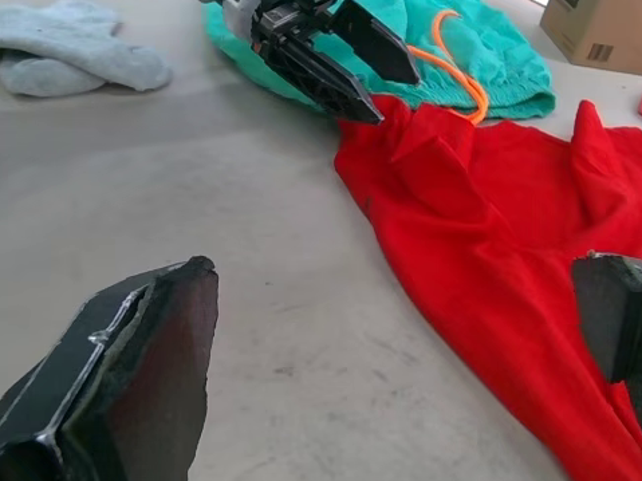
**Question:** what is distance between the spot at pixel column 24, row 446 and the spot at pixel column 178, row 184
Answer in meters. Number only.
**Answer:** 0.269

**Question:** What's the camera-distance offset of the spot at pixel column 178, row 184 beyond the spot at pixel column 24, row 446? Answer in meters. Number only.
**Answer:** 0.258

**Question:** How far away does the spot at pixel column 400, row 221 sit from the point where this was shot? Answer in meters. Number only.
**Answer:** 0.293

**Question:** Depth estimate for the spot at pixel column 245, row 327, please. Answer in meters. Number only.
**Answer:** 0.242

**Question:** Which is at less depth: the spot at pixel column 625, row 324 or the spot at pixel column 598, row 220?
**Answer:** spot at pixel column 625, row 324

